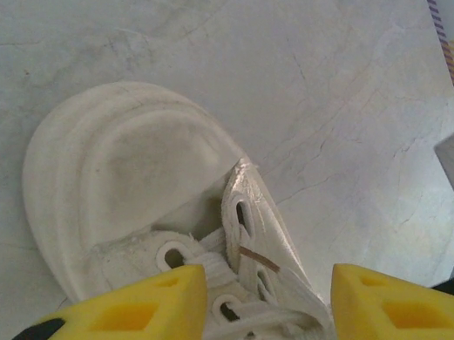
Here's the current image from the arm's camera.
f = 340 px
<question>distance camera the shoe at x=140, y=190
Give it in cm.</question>
<answer>11.9cm.</answer>
<question>need to line up on the shoe at x=140, y=190, how much each way
Give it in cm.</question>
<answer>Left by 4.4cm / up by 0.8cm.</answer>
